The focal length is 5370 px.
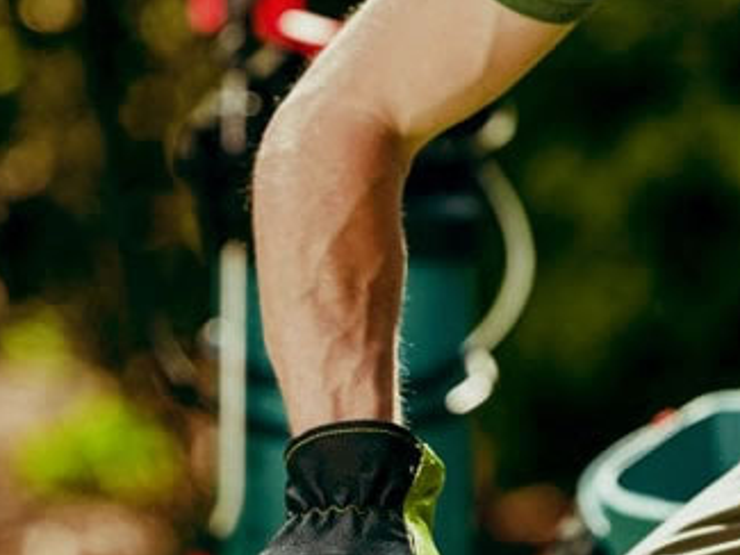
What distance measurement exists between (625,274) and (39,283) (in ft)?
7.86

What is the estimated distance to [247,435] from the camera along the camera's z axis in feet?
29.0

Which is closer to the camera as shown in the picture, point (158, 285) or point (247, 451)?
point (247, 451)

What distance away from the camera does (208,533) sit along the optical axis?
9.76 metres

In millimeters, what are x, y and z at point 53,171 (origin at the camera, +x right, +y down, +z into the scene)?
(-837, -280, 14226)

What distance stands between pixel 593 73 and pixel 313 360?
22.9ft

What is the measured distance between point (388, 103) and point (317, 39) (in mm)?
2290

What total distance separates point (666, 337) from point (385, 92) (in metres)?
6.58

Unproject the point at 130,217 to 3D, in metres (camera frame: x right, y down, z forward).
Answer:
(-0.61, -0.15, 13.82)

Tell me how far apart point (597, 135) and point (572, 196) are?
0.21 m

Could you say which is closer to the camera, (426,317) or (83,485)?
(426,317)

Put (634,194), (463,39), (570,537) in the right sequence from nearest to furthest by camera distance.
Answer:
(463,39) < (570,537) < (634,194)

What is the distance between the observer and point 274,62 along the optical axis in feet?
28.3

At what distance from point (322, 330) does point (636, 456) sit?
2459mm

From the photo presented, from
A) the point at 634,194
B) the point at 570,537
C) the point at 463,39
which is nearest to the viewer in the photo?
the point at 463,39

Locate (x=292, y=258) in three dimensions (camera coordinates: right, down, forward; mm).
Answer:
(-85, -21, 5873)

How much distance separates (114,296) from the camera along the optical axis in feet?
46.1

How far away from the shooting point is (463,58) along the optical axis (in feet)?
19.5

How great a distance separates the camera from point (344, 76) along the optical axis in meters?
6.02

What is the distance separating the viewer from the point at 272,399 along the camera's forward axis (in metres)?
8.78

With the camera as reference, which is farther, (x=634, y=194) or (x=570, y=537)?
(x=634, y=194)

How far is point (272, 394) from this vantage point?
28.8 feet

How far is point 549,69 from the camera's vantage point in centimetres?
1262
